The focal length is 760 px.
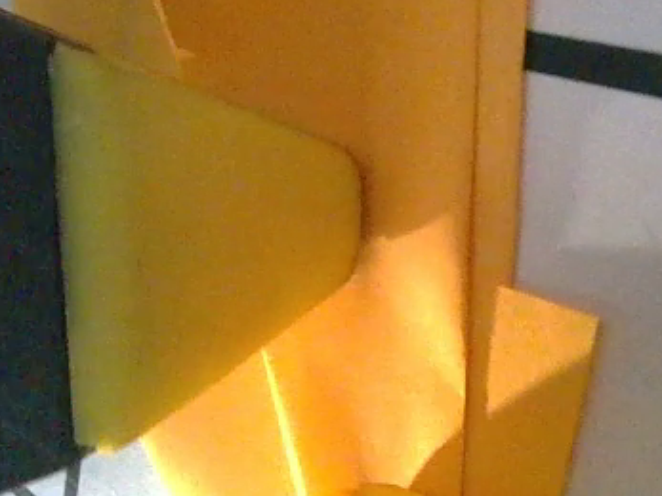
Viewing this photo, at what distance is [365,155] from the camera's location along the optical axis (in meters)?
0.09

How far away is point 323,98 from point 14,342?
47 millimetres

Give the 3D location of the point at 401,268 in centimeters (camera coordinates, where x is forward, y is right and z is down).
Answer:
(8.7, 0.8, 0.2)

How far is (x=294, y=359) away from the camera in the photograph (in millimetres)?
99

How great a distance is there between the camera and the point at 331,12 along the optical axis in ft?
0.30

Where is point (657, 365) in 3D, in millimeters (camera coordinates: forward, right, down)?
(71, 31, 11)

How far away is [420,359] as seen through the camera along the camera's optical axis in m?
0.09

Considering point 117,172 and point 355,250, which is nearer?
point 117,172

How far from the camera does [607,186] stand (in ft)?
0.24

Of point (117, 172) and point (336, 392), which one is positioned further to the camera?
point (336, 392)

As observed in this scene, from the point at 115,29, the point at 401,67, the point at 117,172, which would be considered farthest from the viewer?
the point at 115,29

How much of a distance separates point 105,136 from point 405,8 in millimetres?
39

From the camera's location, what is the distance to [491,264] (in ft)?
0.27

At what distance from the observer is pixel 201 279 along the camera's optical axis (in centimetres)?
7.0

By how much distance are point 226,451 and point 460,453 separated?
0.131ft

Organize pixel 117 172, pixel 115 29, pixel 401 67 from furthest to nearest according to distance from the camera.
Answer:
pixel 115 29
pixel 401 67
pixel 117 172

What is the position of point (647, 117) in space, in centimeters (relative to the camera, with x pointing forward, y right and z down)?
(7.0, 3.0, -1.2)

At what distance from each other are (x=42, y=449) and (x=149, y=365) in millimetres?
11

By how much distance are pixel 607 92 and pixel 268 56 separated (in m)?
0.04

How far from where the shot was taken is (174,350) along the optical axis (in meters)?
0.07

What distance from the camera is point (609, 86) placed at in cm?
7.2

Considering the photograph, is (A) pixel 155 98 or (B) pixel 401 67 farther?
(B) pixel 401 67
